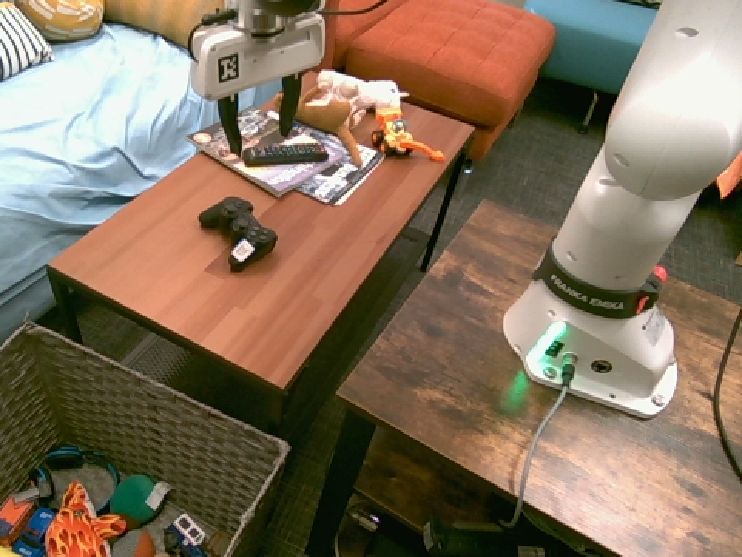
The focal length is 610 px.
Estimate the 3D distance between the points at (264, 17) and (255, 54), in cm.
5.6
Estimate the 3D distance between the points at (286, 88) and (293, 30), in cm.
8.4
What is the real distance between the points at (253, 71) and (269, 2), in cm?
17.6
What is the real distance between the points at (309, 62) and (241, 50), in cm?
11.9
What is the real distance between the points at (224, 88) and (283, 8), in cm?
17.4
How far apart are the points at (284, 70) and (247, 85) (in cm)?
6.1
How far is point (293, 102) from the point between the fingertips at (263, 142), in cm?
7.1
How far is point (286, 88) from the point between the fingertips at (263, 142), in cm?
8.1
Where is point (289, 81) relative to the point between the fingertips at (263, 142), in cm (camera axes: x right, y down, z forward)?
3.8, -7.1, -4.8
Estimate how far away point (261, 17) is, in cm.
71.3
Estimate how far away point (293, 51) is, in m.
0.797
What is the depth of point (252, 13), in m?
0.710
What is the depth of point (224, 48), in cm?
72.5
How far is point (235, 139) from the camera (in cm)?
83.1
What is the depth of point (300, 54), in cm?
80.6
